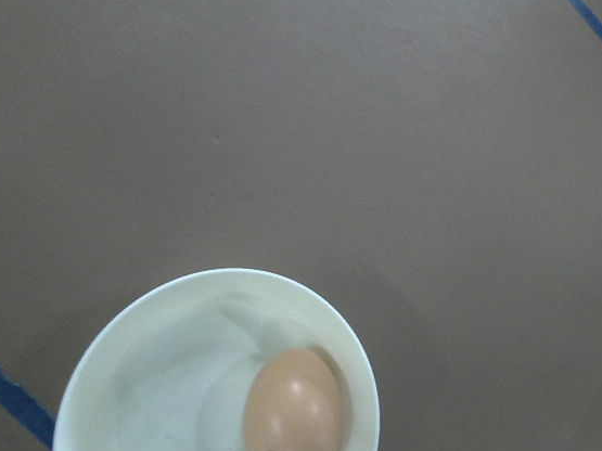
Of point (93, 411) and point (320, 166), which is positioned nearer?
point (93, 411)

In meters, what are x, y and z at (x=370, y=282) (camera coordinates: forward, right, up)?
(0.270, 0.037, -0.031)

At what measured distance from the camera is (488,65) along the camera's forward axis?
31.9 cm

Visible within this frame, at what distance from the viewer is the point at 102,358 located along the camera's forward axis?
0.19 meters

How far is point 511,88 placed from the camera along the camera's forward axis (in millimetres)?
321

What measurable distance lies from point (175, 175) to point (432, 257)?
0.15 metres

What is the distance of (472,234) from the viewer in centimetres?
29.3

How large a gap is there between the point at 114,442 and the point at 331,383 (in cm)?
9.4

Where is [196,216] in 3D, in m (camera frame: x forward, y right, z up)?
(0.250, -0.051, 0.004)

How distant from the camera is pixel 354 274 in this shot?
0.27 metres

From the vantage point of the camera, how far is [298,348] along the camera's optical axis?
230 mm

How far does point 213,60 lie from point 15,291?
14.6cm

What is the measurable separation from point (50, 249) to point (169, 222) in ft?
0.17

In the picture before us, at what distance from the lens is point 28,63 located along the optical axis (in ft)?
0.78

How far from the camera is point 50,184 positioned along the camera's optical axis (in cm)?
23.3

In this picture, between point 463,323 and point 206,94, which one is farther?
point 463,323

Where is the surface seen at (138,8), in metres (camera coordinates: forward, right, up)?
(0.259, -0.082, 0.110)

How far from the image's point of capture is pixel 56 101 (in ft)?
0.79

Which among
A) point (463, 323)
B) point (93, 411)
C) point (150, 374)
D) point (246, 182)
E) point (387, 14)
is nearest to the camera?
point (93, 411)

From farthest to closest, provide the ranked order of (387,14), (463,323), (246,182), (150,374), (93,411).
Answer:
(387,14), (463,323), (246,182), (150,374), (93,411)

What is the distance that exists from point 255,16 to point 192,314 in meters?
0.16

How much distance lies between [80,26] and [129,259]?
116 millimetres

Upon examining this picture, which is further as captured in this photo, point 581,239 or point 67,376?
point 581,239
